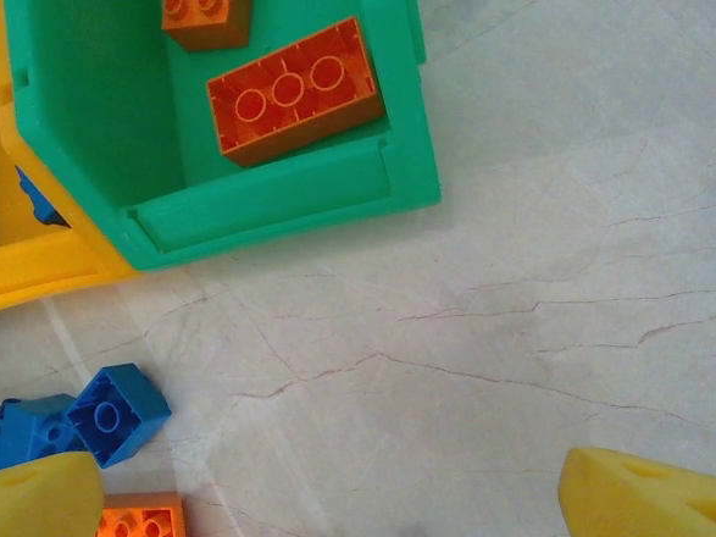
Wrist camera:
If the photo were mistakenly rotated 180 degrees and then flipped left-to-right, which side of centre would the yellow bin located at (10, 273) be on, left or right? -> left
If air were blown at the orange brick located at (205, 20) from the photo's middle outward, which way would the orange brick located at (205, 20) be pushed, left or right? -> left
